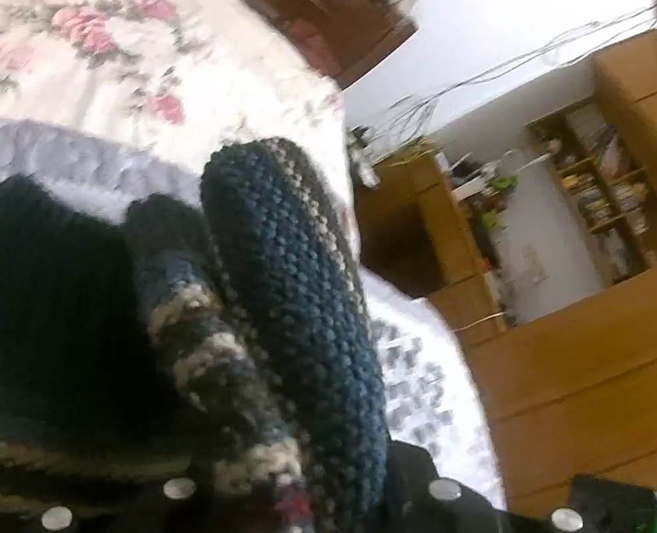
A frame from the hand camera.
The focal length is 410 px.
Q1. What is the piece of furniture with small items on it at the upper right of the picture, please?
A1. A wooden shelf unit.

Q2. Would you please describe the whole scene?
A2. A thick knitted item in dark blue, black and cream lies on a bed with patterned fabric, with black gripper parts along the bottom edge. The view is tilted, and wooden furniture, cluttered shelves and a pale wall with loose cables can be seen in the background.

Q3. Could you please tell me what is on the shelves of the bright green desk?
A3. The desk is brown, not green.

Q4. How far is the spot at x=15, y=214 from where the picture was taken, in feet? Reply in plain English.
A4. About 0.5 ft from the camera.

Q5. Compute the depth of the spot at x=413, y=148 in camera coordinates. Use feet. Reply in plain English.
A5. 7.8 ft, roughly.

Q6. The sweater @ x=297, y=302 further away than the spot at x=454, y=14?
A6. No.

